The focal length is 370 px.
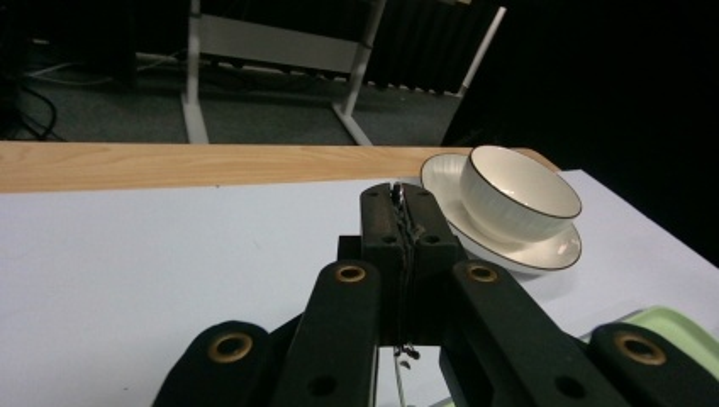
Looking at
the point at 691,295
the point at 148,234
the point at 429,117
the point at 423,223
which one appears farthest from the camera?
the point at 429,117

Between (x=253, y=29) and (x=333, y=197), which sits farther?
(x=253, y=29)

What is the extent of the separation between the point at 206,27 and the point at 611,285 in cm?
159.8

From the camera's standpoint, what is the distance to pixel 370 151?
50.1cm

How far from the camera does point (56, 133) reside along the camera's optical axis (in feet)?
4.136

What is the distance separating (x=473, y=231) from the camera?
0.371 meters

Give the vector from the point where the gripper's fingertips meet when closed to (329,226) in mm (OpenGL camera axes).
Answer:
(-36, -13, -213)

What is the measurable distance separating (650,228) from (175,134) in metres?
1.503

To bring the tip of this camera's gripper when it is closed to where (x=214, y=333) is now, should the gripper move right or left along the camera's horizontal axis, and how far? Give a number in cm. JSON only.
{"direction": "left", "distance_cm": 3.3}

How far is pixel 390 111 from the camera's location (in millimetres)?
2281

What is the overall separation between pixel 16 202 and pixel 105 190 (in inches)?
2.01

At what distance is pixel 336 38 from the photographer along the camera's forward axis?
1757 millimetres

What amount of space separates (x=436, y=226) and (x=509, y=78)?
5.050ft

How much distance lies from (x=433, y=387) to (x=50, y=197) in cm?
29.5

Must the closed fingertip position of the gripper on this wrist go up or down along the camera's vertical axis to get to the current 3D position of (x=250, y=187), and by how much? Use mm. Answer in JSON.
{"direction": "up", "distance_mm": 22}

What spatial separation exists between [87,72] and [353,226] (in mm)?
1816

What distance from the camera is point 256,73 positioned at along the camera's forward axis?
2.137 m

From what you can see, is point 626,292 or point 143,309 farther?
point 626,292

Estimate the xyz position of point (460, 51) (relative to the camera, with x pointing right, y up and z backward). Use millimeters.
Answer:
(707, 1069, -2576)

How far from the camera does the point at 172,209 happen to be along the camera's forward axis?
0.939ft

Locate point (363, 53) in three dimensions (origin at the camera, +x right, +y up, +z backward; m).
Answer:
(0.020, 0.735, -1.796)

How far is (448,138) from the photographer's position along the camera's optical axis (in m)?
1.769

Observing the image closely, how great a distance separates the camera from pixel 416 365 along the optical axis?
0.246 m

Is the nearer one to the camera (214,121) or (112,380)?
(112,380)

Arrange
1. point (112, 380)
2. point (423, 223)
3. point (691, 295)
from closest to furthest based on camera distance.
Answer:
1. point (423, 223)
2. point (112, 380)
3. point (691, 295)

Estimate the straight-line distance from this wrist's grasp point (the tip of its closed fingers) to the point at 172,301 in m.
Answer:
0.179

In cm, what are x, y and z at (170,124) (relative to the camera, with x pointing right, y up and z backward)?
(-77.0, 32.2, -149.0)
